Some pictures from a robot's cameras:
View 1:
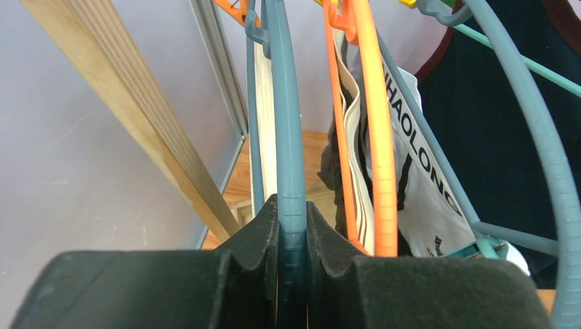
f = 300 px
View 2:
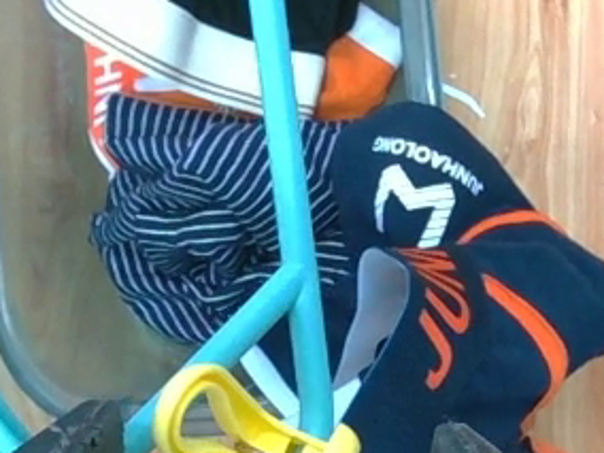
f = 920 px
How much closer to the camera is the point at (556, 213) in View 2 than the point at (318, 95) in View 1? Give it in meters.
0.20
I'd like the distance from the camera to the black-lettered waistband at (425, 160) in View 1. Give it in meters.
0.25
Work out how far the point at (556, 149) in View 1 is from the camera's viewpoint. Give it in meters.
0.13
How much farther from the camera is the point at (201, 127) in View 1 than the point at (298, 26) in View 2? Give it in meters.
0.13
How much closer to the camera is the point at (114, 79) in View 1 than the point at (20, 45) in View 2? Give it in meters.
0.38
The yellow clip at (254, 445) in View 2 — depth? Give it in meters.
0.16
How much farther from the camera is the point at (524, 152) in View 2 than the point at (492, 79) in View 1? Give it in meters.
0.09
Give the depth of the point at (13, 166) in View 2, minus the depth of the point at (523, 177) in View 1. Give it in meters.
0.13
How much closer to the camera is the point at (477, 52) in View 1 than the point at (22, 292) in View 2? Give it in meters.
0.12
